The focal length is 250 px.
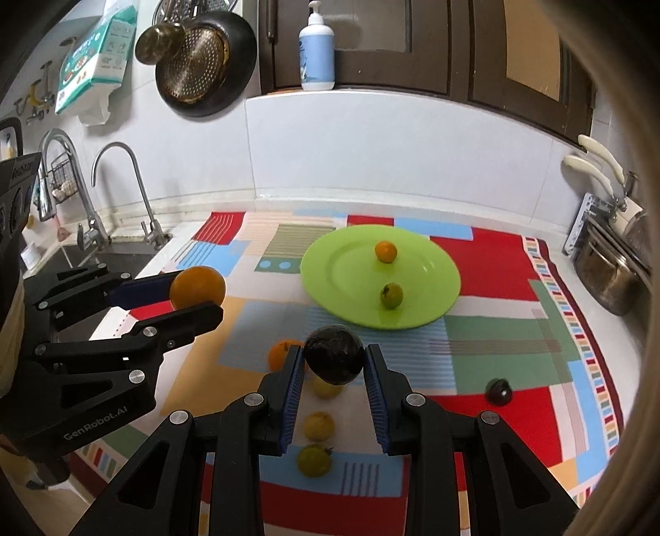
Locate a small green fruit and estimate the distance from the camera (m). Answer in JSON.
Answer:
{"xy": [391, 295], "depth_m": 0.283}

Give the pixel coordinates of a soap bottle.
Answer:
(316, 49)

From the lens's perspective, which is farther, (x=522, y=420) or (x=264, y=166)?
(x=264, y=166)

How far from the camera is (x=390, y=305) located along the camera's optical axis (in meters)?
0.286

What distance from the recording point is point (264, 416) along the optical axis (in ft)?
0.229

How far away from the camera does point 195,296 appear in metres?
0.126

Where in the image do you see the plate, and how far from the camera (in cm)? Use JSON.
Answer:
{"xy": [342, 280], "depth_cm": 33.7}

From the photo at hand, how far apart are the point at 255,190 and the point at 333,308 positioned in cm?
32.2

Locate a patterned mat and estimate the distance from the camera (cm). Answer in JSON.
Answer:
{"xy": [494, 363], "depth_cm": 23.6}

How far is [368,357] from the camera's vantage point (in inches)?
3.97

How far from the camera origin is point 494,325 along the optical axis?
27.6 centimetres

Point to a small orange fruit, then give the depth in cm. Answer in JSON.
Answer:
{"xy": [386, 251], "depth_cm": 35.1}

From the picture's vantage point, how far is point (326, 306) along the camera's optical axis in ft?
0.928

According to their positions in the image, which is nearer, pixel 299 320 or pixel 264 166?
pixel 299 320

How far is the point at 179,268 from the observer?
360mm

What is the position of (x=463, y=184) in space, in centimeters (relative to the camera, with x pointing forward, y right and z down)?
(40.2, 23.9, -18.4)

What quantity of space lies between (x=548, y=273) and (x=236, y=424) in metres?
0.530

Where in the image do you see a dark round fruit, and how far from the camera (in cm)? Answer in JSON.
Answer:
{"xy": [333, 355], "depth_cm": 10.6}

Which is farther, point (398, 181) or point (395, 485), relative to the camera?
point (398, 181)

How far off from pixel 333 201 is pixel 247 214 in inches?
6.70

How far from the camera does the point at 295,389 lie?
0.087 m

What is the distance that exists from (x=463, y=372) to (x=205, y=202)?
555mm

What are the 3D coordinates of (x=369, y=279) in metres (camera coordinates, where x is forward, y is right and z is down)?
(0.339, 0.048, -0.006)
